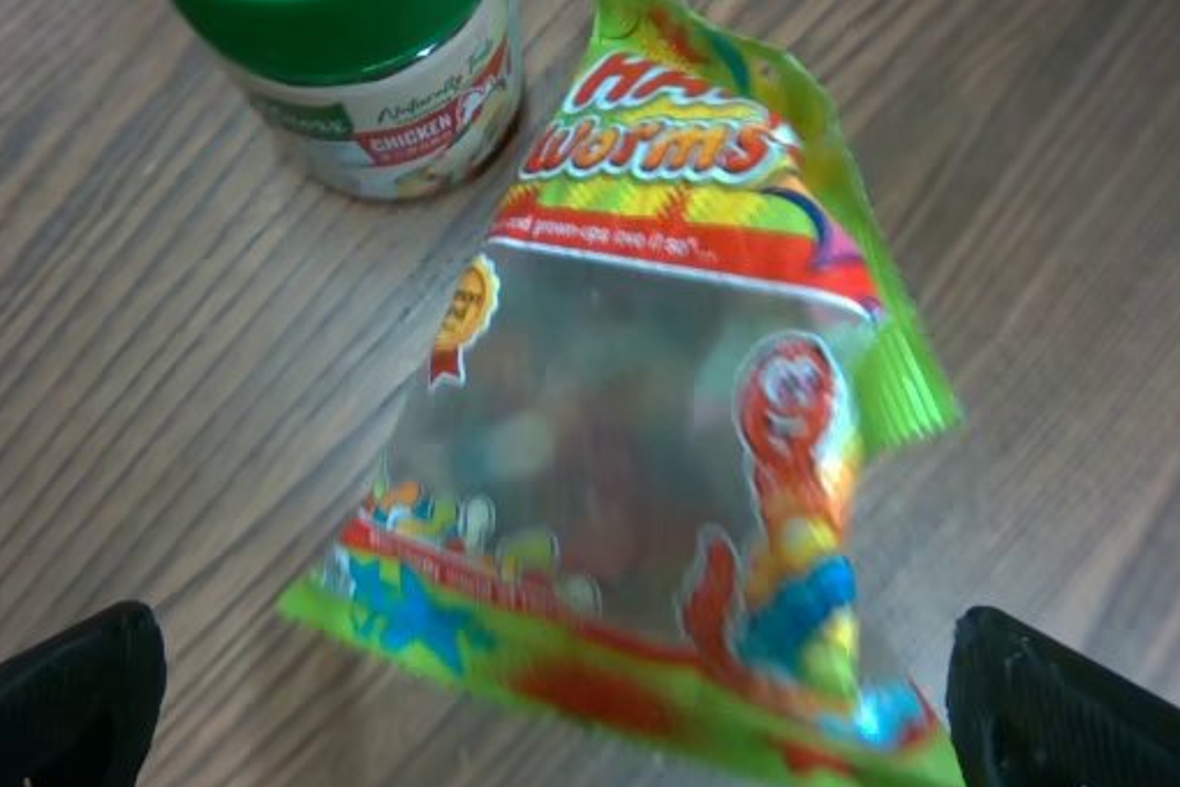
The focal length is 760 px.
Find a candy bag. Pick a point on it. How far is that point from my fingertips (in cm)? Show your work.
Where the fingertips would meet: at (540, 647), depth ≈ 9.5 cm
Candy bag: at (588, 561), depth ≈ 13.5 cm
Ahead = object depth − fingertip depth = 13.5 − 9.5 = 4.0 cm
Right of the fingertips ≈ 0.8 cm
Down from the fingertips ≈ -0.1 cm
Distance = √(ahead² + right² + down²) = √(4.0² + 0.8² + (-0.1)²) = 4.1 cm
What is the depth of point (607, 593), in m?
0.13
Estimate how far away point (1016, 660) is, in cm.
8.2
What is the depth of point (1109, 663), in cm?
17.6
